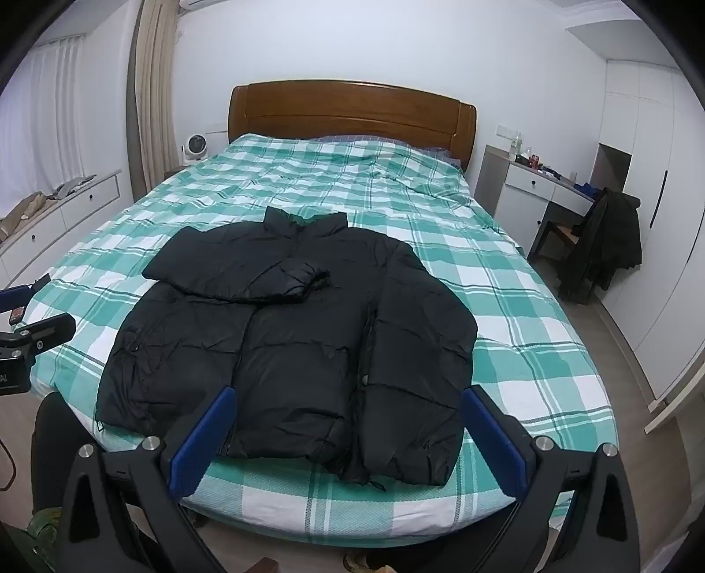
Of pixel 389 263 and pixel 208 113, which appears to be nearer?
pixel 389 263

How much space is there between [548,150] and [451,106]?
940 mm

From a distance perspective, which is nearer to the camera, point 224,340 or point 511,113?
point 224,340

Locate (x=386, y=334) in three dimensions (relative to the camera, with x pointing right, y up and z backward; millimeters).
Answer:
(52, -41, -374)

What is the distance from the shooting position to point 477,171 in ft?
5.89

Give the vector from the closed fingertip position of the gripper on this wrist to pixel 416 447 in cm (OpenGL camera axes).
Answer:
(7.3, -12.0, -13.5)

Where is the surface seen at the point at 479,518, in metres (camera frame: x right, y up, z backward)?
(0.170, -0.275, -0.239)

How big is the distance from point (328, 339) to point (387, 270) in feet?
0.76

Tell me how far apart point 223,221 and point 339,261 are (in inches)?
17.48

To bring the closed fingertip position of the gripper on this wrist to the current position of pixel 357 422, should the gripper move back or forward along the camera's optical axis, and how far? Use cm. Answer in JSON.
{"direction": "forward", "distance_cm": 15.5}

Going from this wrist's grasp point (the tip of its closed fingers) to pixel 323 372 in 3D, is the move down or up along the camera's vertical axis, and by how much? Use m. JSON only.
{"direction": "down", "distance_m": 0.042}

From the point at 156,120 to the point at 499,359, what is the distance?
106.07 inches

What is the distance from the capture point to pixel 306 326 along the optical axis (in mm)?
376

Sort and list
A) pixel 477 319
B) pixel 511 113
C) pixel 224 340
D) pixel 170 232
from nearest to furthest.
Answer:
pixel 224 340, pixel 477 319, pixel 170 232, pixel 511 113

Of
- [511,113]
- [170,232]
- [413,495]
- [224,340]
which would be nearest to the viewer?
[413,495]

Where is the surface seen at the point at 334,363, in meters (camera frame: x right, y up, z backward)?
(-0.017, -0.070, -0.323)

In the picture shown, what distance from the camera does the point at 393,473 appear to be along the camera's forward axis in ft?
0.79

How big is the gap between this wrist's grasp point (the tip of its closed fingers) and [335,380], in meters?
0.18

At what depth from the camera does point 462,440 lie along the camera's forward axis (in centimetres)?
30.2

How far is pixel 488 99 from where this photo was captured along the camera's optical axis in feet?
4.61

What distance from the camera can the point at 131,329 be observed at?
0.34 m

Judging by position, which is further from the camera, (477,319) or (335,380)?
(477,319)

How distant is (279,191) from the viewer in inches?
38.61

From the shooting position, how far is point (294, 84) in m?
1.48

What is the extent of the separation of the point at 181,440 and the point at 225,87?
2550mm

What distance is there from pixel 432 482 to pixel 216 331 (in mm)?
346

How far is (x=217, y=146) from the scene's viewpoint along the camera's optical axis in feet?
6.12
